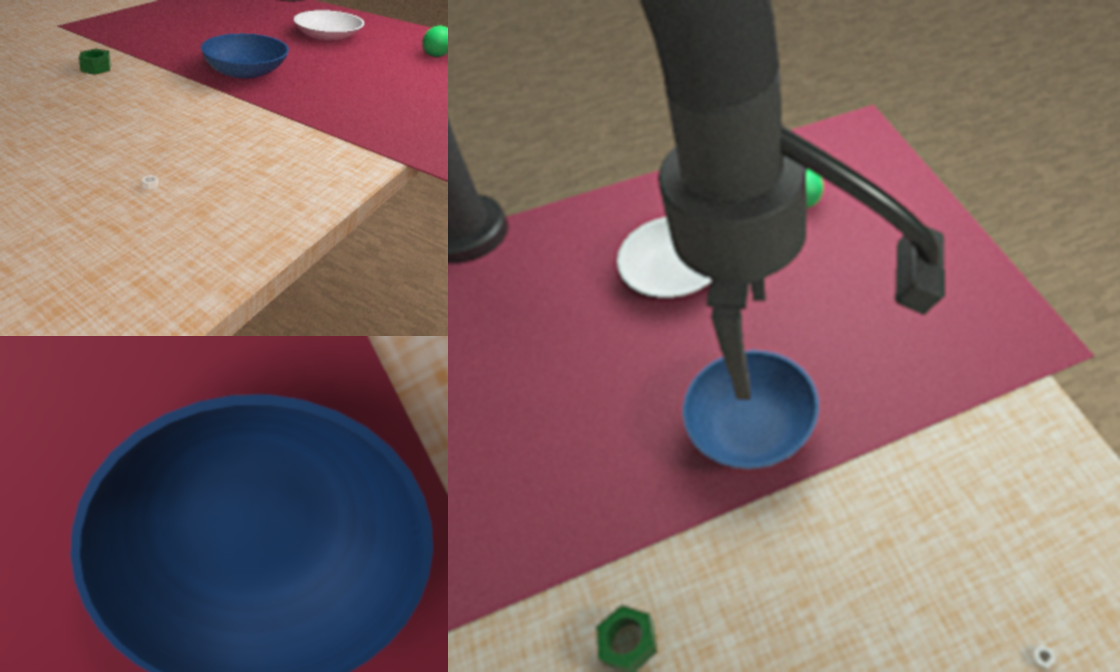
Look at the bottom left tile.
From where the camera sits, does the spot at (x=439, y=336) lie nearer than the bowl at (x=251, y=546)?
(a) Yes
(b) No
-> a
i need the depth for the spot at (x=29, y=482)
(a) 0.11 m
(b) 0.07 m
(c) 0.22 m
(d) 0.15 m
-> c
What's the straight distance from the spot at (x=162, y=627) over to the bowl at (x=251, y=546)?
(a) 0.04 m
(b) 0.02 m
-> a
